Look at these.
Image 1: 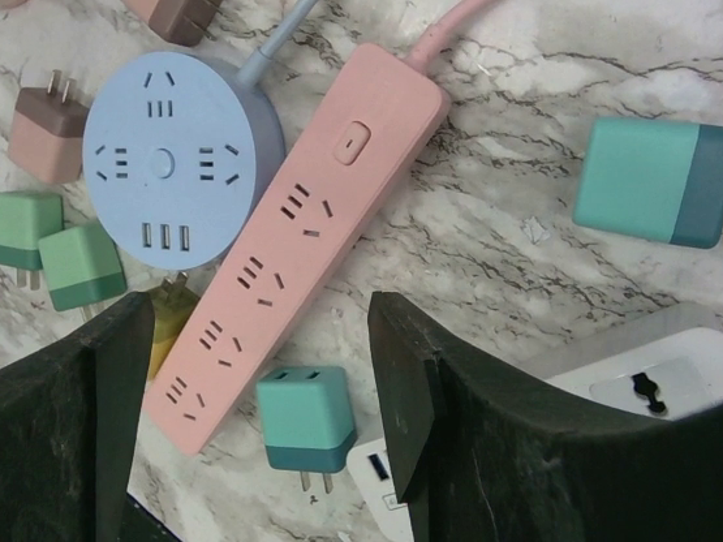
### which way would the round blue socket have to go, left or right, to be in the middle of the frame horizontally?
Right.

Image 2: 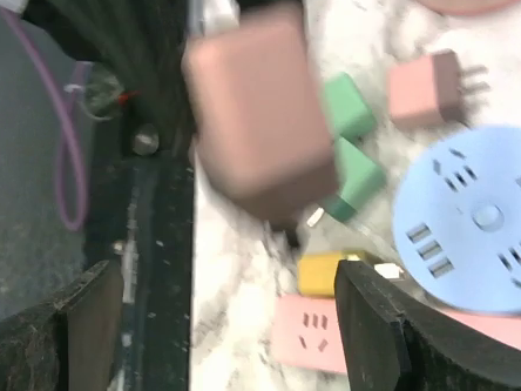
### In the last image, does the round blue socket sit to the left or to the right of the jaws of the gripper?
Right.

